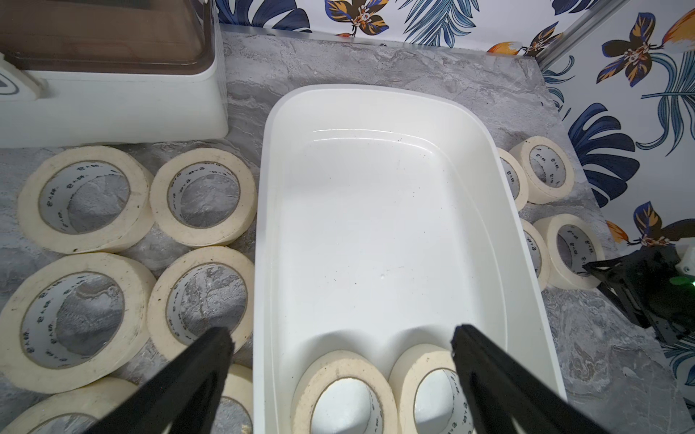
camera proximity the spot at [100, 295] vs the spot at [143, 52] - The spot at [143, 52].
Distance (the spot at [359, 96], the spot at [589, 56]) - 60.2 cm.
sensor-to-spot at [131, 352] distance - 24.8 cm.
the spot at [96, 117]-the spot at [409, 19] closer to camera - The spot at [96, 117].
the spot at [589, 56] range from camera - 54.9 cm.
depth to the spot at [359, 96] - 33.8 cm.
